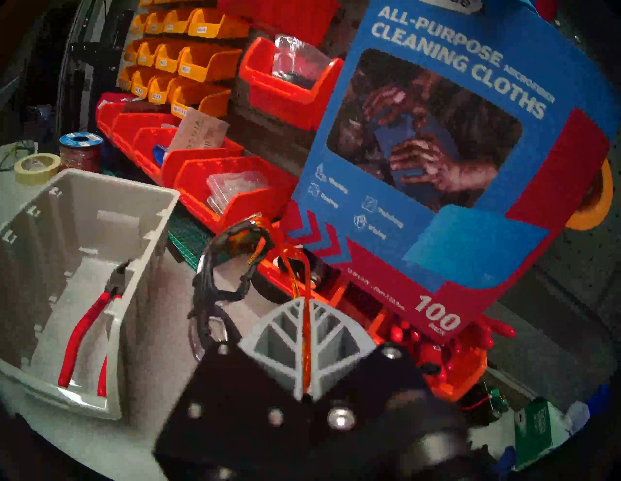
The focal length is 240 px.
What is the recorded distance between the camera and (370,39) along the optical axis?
134mm

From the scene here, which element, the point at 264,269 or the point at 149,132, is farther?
the point at 149,132

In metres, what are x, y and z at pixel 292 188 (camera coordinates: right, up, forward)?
(-0.022, 0.077, 0.366)

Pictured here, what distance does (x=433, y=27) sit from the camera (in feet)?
0.372

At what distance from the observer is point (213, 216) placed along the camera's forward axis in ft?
0.927

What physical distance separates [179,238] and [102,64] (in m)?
0.492

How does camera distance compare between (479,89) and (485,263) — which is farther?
(485,263)

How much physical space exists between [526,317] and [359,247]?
319 millimetres

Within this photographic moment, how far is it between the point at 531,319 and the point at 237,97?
632mm

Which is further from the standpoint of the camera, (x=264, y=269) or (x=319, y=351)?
(x=264, y=269)

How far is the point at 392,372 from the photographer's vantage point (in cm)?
6.3

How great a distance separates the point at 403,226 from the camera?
16.7 cm

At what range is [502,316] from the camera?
0.279 metres

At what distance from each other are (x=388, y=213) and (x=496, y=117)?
8.9 centimetres

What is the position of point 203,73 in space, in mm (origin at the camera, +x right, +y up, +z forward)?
(-176, 283, 365)

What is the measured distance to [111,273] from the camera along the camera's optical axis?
11.38 inches

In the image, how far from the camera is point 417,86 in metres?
0.131

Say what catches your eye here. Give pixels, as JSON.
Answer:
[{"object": "glasses", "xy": [232, 258]}]
